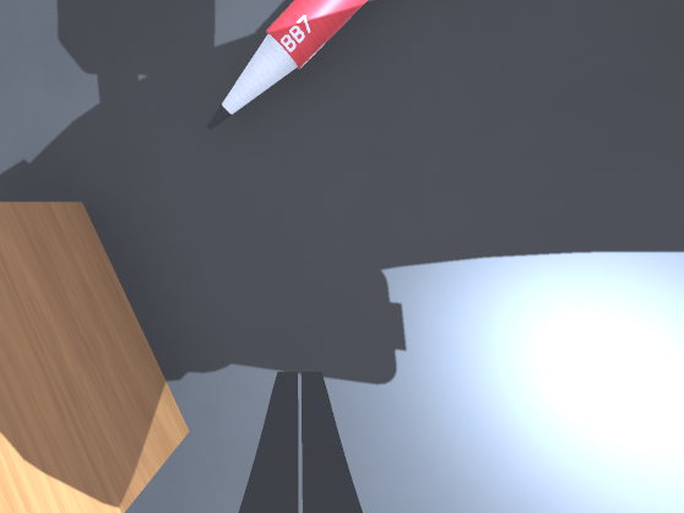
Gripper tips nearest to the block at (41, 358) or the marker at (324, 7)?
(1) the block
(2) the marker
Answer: 1
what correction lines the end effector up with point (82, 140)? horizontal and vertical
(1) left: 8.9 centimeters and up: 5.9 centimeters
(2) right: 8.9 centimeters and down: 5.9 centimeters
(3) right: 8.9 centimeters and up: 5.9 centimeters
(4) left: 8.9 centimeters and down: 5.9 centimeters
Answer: 1
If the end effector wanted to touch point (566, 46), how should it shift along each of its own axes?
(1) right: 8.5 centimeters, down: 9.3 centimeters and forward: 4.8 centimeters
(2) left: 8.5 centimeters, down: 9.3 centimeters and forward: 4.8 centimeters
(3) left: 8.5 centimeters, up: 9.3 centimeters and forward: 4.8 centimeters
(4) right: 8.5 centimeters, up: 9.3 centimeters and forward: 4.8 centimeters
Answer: 4
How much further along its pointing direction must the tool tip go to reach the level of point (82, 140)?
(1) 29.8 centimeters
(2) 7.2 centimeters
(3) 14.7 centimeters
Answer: 2
